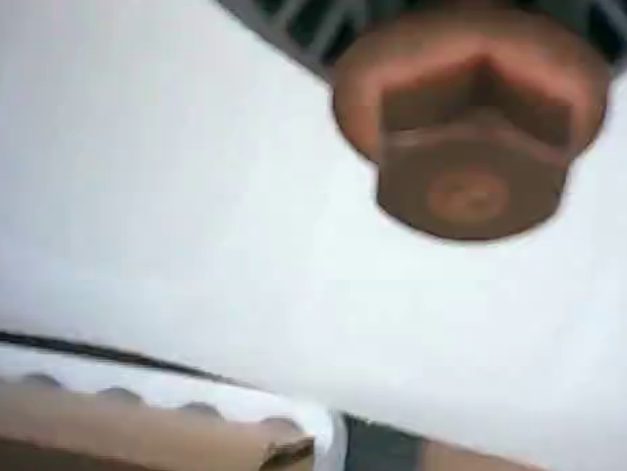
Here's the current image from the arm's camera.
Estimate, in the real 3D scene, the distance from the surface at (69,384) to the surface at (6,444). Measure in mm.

36

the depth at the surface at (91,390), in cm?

26.1

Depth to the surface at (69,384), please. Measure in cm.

26.0

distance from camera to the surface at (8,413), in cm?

25.9

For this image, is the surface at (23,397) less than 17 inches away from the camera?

Yes.

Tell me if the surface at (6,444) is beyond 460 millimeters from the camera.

No.

